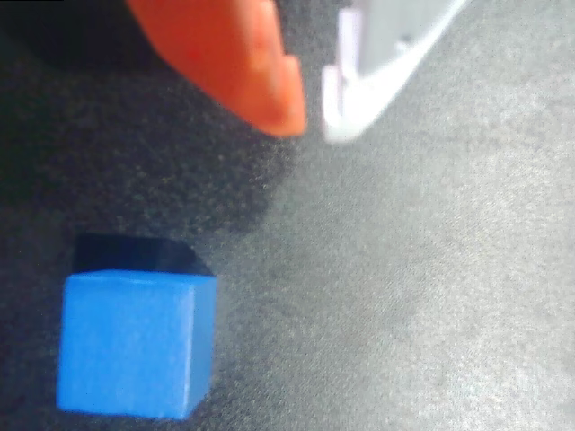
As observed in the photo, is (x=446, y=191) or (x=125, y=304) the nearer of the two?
(x=125, y=304)

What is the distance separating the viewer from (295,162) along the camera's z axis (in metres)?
0.168

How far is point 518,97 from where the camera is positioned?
6.61 inches

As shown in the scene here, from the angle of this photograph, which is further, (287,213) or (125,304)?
(287,213)

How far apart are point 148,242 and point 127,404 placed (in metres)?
0.049

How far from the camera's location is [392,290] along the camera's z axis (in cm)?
16.2

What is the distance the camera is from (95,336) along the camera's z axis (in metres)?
0.137

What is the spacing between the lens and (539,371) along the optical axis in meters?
0.157

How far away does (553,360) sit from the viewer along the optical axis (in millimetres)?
157

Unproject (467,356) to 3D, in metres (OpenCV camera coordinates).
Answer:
(0.044, 0.039, 0.158)

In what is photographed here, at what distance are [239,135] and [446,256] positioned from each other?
0.068 meters

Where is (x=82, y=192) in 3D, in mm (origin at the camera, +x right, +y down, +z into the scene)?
(-66, -6, 170)

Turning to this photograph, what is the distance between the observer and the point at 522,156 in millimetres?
165

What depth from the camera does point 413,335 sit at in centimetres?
16.0

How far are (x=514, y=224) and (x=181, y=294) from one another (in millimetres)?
93

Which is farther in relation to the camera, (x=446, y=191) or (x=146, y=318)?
(x=446, y=191)

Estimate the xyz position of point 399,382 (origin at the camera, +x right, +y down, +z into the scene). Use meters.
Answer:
(0.025, 0.046, 0.158)

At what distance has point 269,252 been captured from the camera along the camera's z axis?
16.5 cm

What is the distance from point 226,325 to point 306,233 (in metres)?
0.034

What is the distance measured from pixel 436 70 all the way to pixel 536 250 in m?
0.059
